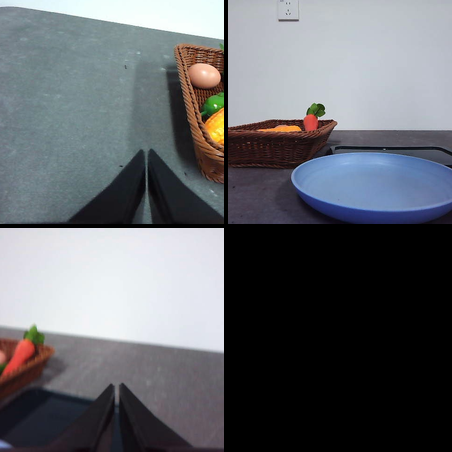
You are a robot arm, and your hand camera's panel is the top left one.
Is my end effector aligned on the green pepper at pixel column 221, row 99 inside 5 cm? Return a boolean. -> False
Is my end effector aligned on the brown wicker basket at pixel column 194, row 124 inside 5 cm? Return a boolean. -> False
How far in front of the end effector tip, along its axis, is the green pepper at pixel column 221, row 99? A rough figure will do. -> 22 cm.
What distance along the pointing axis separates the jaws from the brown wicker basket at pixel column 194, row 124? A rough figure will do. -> 12 cm.
